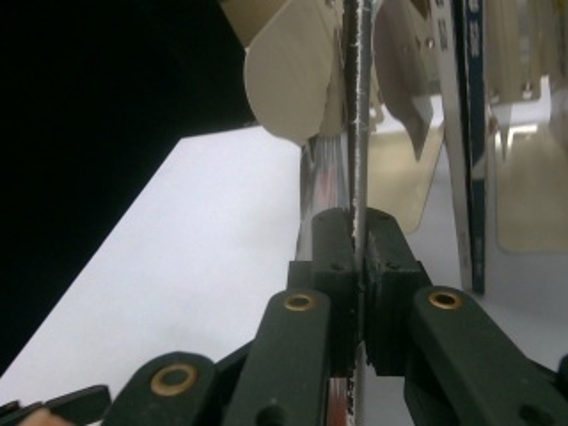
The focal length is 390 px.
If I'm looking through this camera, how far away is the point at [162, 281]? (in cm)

43.9

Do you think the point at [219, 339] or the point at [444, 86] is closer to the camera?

point at [444, 86]

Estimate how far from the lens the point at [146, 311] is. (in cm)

41.9

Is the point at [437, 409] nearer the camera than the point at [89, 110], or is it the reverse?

point at [437, 409]

